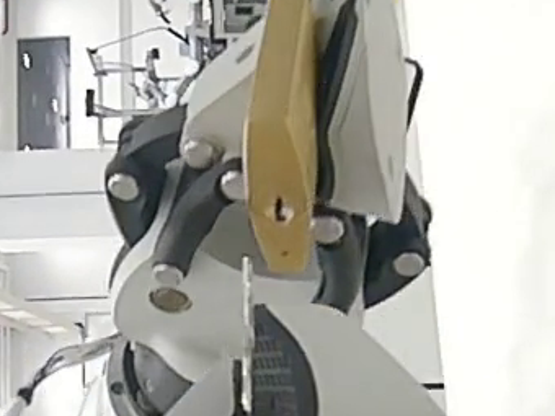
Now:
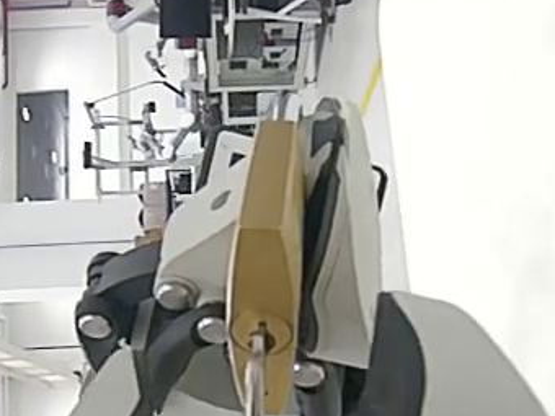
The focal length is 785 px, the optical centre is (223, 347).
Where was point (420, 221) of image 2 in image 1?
[436, 140]
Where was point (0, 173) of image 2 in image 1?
[1, 121]
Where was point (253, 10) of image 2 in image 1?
out of view
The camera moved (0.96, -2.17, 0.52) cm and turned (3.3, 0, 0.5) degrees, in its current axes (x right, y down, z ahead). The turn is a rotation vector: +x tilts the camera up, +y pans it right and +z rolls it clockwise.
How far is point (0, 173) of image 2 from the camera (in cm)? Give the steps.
Same point in image 1: (1, 121)
Lens distortion: small
Without the rotation = (1, 121) rotated by (-3.3, 0, -0.5) degrees = (3, 171)
Parallax in x = 3 - 0 = 3 px, too small to triangulate
Depth: about 706.7 cm
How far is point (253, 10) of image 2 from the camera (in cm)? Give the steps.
Same point in image 1: out of view, so can't triangulate
Depth: about 511.5 cm
